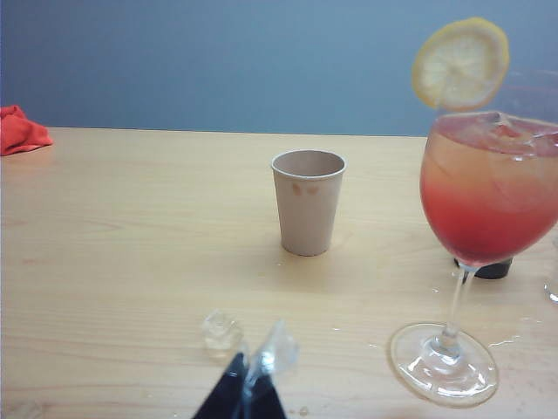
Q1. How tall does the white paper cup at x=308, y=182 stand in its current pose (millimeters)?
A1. It's 93 mm tall.

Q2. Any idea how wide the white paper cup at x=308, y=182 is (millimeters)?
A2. About 59 mm, judging by the image.

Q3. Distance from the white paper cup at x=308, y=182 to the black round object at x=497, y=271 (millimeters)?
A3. approx 198 mm

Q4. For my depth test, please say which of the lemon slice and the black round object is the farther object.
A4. The farther one is the black round object.

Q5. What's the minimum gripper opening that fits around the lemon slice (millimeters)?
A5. Around 50 mm, I'd say.

